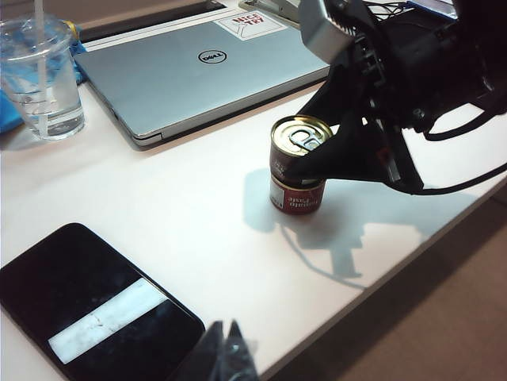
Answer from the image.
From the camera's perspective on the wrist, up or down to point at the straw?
Up.
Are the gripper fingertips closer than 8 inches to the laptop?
No.
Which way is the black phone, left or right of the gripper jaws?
Left.
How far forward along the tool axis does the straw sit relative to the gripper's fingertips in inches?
13.3 inches.
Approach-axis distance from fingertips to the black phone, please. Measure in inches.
4.8 inches.
